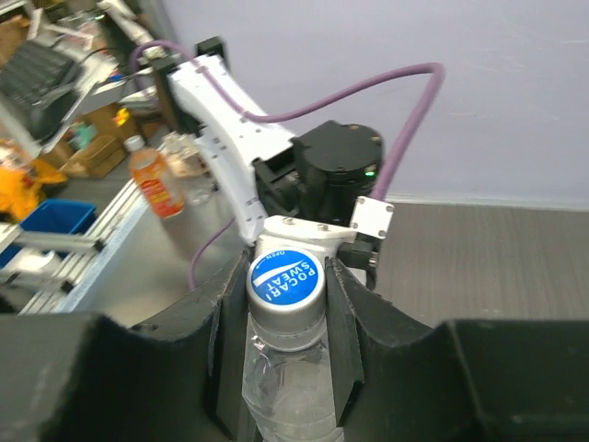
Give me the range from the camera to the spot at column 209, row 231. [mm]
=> Looks like 832 millimeters.
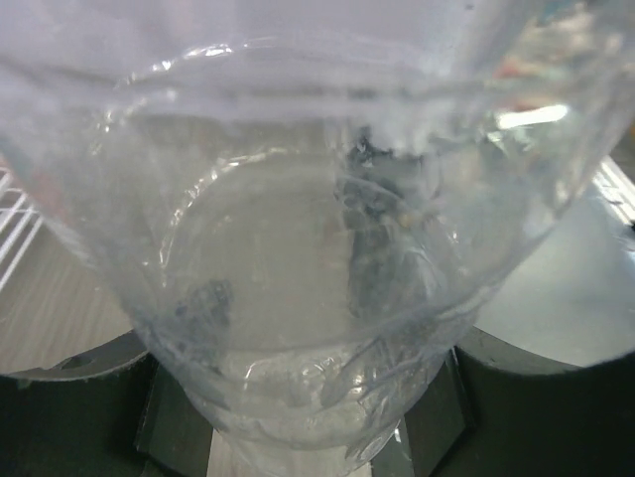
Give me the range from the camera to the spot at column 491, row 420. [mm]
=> Looks like 65 millimeters.
